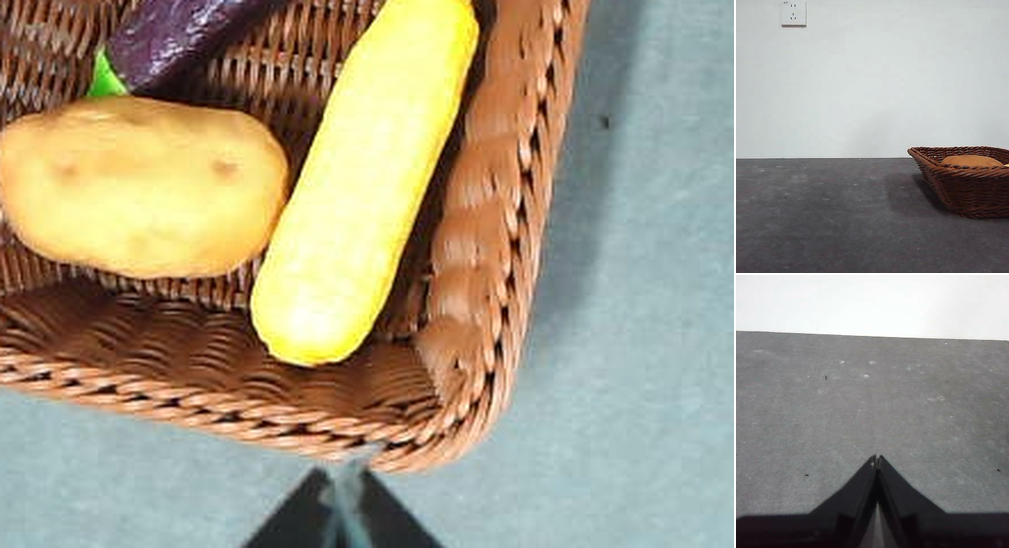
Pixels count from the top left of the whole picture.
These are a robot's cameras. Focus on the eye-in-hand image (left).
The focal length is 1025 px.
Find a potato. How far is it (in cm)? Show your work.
Pixel: (142, 189)
Edges: (126, 275), (150, 99)
Apparent size = √((150 − 126)² + (275 − 99)²) = 178 px
Actual size ≈ 5.5 cm
Distance = focal length × actual size ÷ apparent size = 1025 × 5.5 ÷ 178 = 31.7 cm
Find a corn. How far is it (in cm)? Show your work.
Pixel: (370, 165)
Edges: (311, 143), (427, 188)
Apparent size = √((427 − 311)² + (188 − 143)²) = 124 px
Actual size ≈ 3.8 cm
Distance = focal length × actual size ÷ apparent size = 1025 × 3.8 ÷ 124 = 31.4 cm
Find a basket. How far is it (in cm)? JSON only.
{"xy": [269, 91], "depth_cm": 36.3}
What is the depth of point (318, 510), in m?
0.112
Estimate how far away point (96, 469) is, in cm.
38.0
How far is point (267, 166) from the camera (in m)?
0.321
